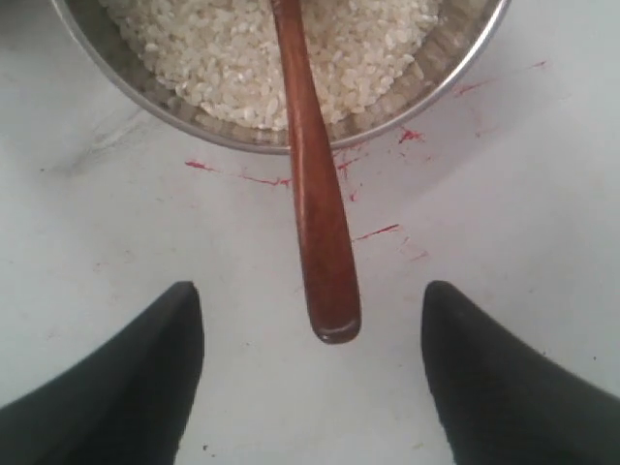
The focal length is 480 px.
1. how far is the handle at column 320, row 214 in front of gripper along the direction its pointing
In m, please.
0.027
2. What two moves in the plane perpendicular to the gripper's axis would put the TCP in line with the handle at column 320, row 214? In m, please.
right 0.004 and up 0.023
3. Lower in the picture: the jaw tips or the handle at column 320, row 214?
the jaw tips
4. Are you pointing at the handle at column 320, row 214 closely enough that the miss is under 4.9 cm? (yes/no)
yes
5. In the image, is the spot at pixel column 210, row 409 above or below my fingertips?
below
